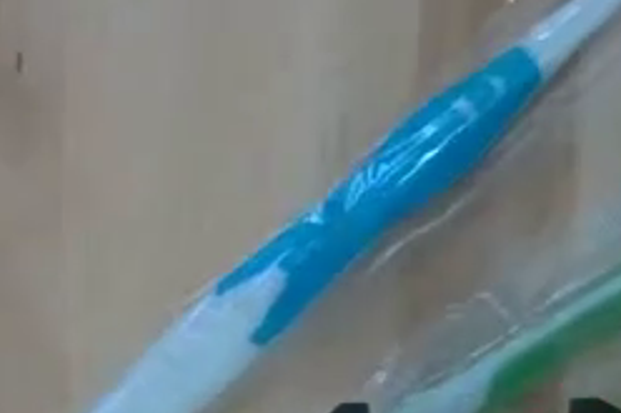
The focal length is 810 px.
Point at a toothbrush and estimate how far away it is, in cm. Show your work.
Location: (439, 143)
Opposite edges: (399, 129), (451, 187)
Size in pixels = sqrt((451 - 399)^2 + (187 - 129)^2) = 78 px
Actual size ≈ 1.2 cm
Depth = focal length * actual size / size in pixels = 810 * 1.2 / 78 = 12.5 cm
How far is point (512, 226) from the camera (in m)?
0.124
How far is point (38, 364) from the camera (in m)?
0.159
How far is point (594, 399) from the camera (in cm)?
10.7
